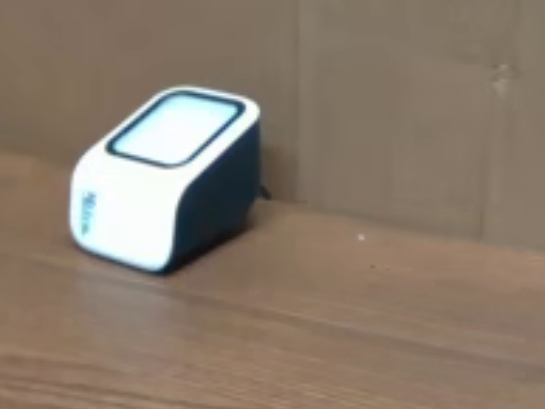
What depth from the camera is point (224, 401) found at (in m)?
0.455

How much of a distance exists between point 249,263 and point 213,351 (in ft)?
0.373

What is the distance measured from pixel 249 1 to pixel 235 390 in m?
0.321

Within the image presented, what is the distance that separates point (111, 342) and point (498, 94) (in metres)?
0.298

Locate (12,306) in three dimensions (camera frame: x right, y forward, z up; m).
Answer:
(-0.153, 0.552, -0.061)

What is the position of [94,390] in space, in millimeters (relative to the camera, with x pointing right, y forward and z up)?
(-89, 466, -95)

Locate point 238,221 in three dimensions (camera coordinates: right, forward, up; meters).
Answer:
(-0.022, 0.642, -0.013)

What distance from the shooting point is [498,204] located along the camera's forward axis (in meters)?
0.631

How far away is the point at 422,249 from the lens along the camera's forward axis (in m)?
0.621

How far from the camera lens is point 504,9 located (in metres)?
0.587

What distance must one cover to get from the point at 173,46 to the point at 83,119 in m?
0.121

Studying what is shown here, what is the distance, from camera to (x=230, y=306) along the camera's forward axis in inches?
21.62

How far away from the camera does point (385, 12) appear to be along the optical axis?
2.052ft

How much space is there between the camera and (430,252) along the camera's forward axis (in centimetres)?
62.1

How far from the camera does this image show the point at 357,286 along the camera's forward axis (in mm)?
571

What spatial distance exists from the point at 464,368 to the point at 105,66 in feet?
1.374

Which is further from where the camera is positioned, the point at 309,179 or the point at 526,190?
the point at 309,179

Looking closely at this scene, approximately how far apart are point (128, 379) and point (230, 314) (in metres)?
0.086

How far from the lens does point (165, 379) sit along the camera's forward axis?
0.476 meters
